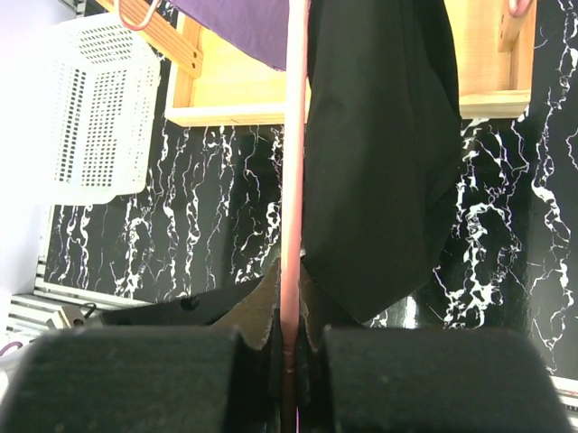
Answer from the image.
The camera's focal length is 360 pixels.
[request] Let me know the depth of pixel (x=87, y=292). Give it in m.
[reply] 0.726 m
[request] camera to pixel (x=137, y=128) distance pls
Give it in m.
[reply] 0.647 m
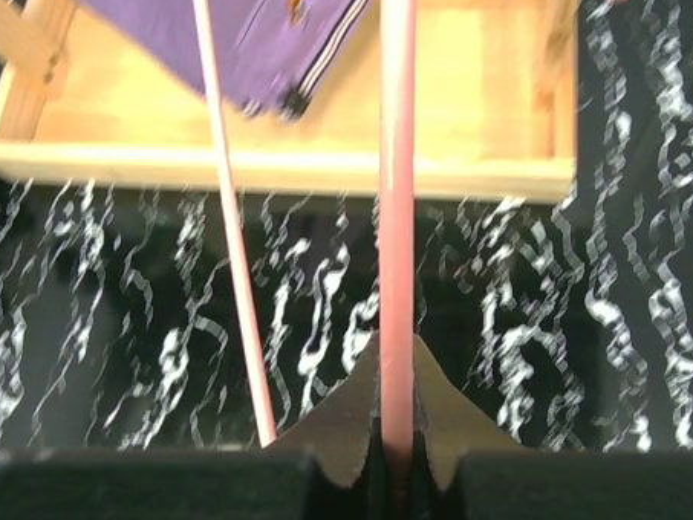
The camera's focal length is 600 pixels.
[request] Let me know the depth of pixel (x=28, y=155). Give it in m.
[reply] 0.603 m
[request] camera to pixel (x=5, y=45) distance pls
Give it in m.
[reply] 0.607 m
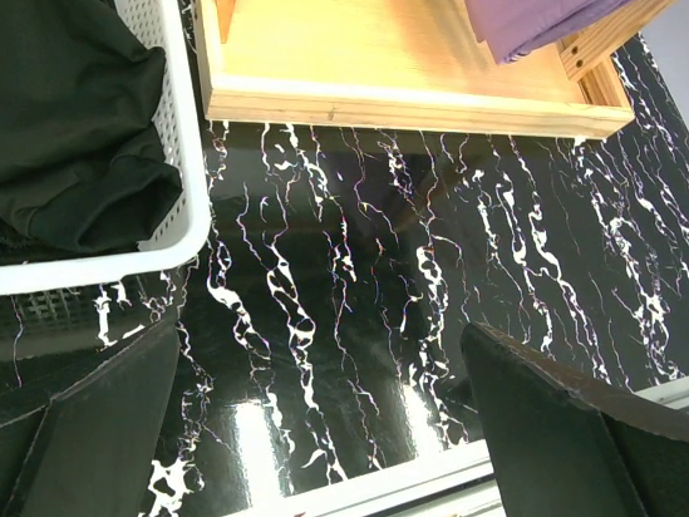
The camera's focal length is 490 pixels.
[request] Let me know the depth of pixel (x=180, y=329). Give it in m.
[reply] 0.410 m
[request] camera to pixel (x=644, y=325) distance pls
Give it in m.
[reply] 0.619 m
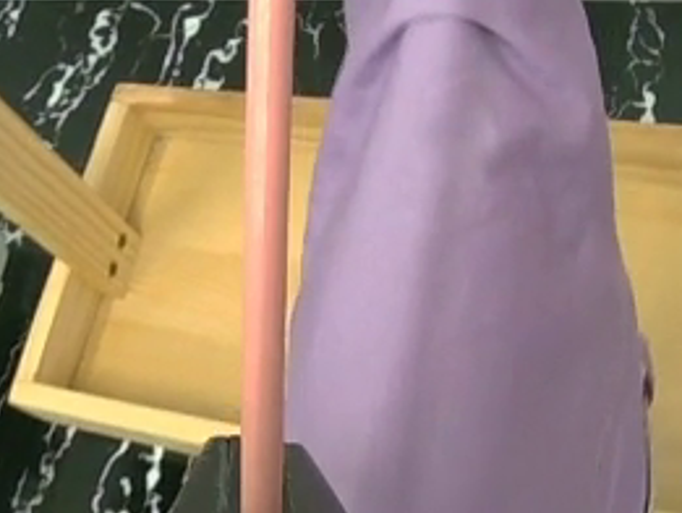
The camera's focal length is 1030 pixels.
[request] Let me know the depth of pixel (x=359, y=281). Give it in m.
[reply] 0.185 m
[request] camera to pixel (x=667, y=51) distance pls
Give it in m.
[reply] 0.684 m
